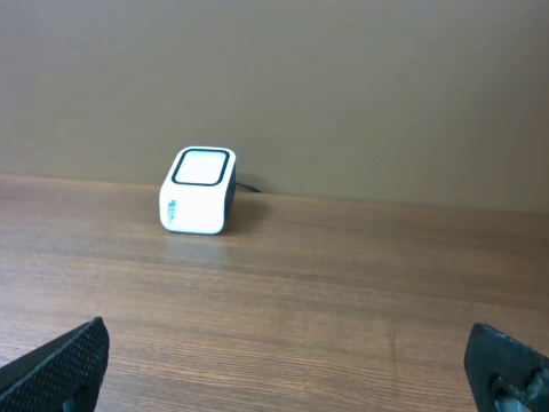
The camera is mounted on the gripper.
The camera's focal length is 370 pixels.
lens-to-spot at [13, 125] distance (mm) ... 653
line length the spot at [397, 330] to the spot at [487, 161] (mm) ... 352
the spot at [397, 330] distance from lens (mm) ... 357
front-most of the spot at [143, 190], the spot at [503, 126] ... spot at [503, 126]
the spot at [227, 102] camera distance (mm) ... 583
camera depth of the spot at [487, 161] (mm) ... 564
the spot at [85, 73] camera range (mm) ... 595
